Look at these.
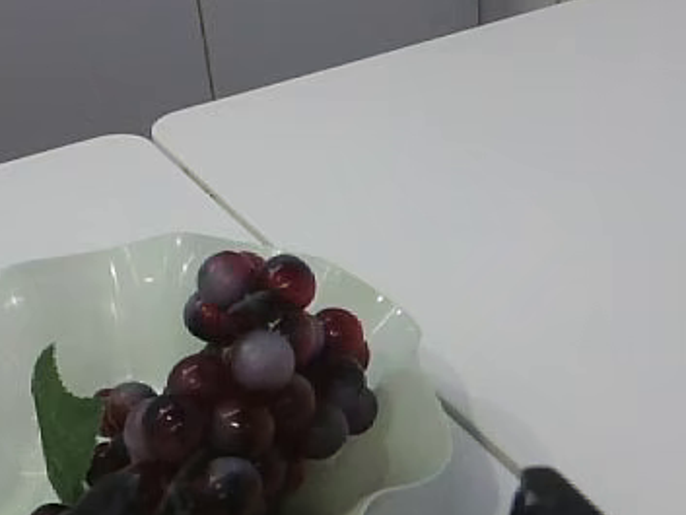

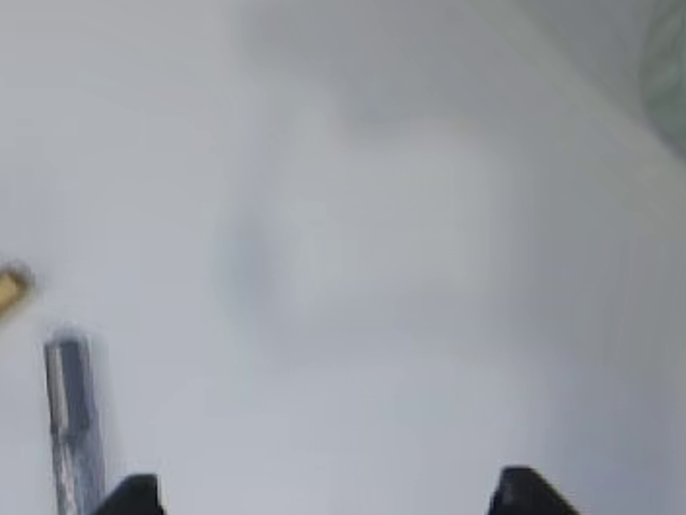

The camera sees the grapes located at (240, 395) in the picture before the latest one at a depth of 0.271 m.
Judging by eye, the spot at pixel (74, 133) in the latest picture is 0.334 m from the camera.
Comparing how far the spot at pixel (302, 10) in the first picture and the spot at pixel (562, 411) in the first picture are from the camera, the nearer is the spot at pixel (562, 411) in the first picture.
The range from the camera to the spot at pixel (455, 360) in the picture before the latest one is 0.434 m.
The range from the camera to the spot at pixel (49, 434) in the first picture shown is 0.337 m.
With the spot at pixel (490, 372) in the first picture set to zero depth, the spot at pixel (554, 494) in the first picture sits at -0.317 m.
